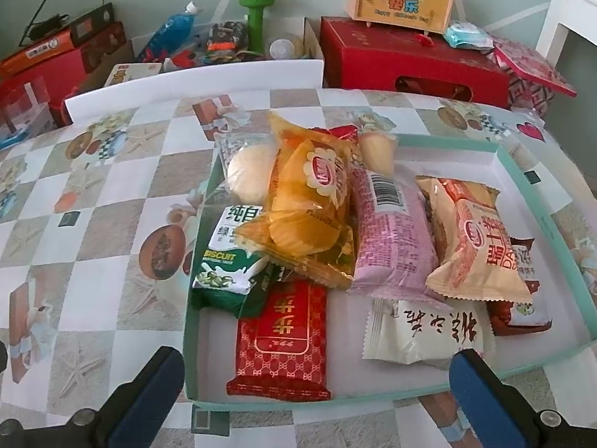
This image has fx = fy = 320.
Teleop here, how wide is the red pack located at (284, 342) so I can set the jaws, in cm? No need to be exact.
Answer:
5
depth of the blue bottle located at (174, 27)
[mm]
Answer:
467
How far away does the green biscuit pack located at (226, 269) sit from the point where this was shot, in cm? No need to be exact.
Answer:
18
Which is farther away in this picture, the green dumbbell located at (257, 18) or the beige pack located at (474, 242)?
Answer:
green dumbbell
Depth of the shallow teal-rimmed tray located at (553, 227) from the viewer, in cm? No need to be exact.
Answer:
22
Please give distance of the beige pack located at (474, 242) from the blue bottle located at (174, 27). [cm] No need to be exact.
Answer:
65
